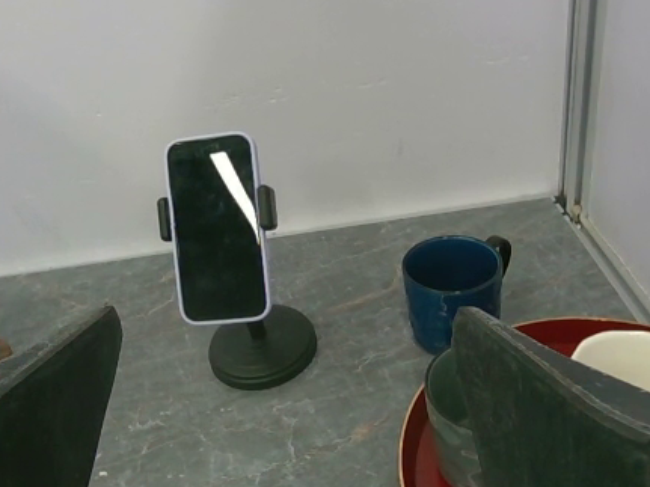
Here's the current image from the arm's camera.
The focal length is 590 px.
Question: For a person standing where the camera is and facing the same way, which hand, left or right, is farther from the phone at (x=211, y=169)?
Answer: right

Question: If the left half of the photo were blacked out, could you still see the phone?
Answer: no

